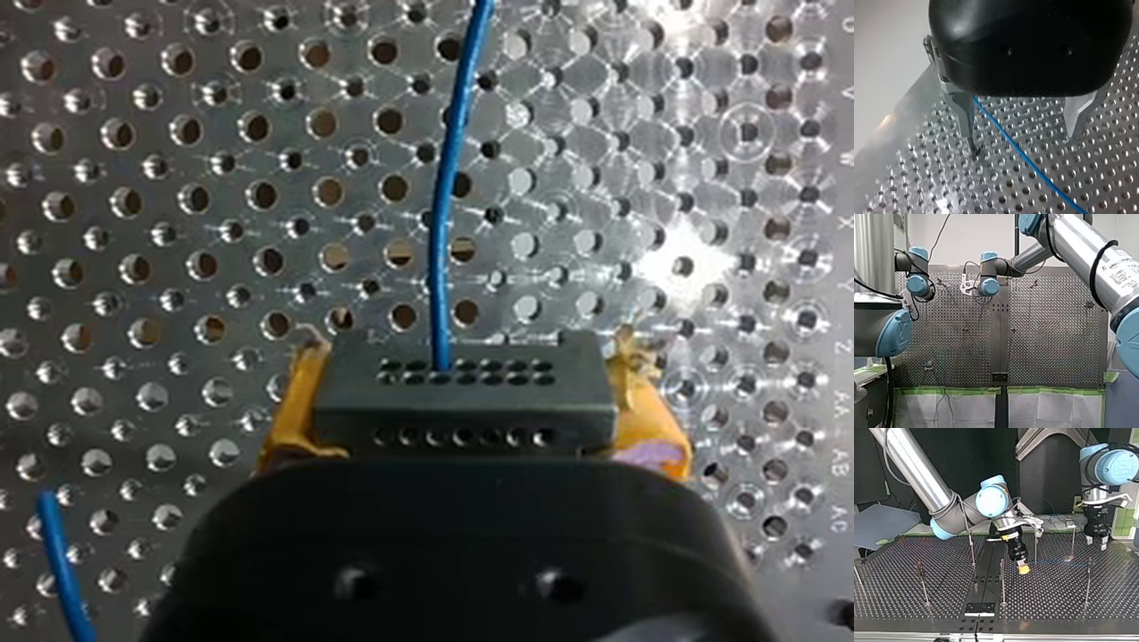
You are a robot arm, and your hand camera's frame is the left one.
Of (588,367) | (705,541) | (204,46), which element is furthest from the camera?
(204,46)

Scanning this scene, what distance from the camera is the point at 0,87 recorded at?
0.819ft

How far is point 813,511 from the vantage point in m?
0.279

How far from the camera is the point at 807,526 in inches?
11.02

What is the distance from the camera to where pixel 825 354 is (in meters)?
0.271

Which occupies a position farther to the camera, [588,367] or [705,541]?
[588,367]

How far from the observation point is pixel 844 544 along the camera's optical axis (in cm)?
28.0

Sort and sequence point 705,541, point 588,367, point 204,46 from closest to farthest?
point 705,541, point 588,367, point 204,46

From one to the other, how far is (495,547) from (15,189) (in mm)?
229

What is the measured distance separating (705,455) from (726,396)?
22 mm

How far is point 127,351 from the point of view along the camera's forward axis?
26.3 centimetres

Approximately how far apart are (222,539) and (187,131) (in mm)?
200

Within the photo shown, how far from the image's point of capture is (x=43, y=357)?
262 millimetres

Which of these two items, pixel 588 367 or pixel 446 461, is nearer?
pixel 446 461

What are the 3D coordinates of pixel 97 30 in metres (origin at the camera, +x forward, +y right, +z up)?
(0.252, -0.099, 0.087)

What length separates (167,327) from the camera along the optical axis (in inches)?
10.30

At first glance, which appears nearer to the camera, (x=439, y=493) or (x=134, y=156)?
(x=439, y=493)

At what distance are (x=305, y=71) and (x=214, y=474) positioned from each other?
0.133m

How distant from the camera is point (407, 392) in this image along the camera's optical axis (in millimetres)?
112

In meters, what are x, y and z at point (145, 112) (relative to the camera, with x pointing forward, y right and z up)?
(0.251, -0.085, 0.063)

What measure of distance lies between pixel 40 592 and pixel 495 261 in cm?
18.6

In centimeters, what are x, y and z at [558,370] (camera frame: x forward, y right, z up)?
(11.5, 1.9, -0.7)

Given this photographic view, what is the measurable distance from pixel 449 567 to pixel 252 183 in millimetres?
199
